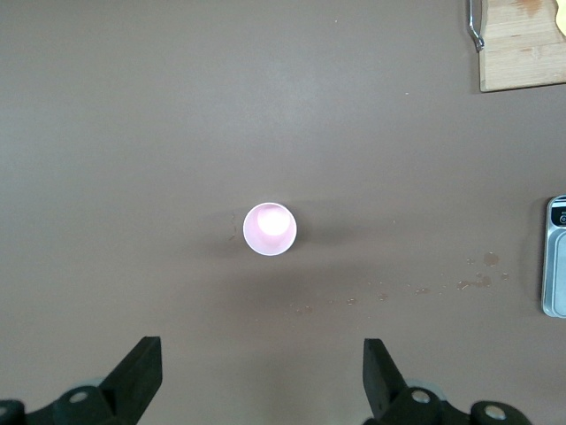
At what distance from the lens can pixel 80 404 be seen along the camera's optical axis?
0.328 feet

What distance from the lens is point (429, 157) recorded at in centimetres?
54.1

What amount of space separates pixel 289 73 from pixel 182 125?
18.6 centimetres

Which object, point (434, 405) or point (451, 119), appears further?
point (451, 119)

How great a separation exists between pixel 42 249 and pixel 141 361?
58.2 centimetres

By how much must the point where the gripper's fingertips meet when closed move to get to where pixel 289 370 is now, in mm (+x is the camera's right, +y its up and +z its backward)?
(17, -214, -448)

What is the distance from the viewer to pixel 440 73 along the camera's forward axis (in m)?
0.519

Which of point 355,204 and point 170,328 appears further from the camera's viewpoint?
point 170,328

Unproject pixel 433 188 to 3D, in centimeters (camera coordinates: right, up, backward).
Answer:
(23.8, 4.5, -55.0)

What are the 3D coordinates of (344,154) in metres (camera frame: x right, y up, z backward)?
(0.093, 0.098, -0.544)

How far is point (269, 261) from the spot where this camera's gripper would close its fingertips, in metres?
0.414

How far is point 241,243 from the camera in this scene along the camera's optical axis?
22.58 inches

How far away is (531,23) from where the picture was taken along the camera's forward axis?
497mm

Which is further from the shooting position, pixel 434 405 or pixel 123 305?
pixel 123 305

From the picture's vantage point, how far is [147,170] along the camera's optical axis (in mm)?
556

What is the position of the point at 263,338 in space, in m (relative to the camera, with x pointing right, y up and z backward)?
(-0.038, -0.215, -0.603)

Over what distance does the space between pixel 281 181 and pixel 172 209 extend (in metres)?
0.186

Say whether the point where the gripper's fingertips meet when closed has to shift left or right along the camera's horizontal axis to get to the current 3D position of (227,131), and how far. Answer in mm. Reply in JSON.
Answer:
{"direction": "left", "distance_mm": 81}

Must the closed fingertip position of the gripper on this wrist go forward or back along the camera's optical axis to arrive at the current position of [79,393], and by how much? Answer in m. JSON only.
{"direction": "back", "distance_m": 0.060}

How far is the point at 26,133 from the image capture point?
55.0 cm

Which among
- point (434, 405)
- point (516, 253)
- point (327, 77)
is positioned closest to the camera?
point (434, 405)

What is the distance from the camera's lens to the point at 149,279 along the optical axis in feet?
1.932

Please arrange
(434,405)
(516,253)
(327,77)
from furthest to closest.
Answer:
(516,253) > (327,77) > (434,405)

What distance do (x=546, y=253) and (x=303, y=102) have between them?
1.507 ft

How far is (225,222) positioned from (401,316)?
0.341m

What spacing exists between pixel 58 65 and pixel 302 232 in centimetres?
46.5

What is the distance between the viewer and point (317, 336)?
59.9cm
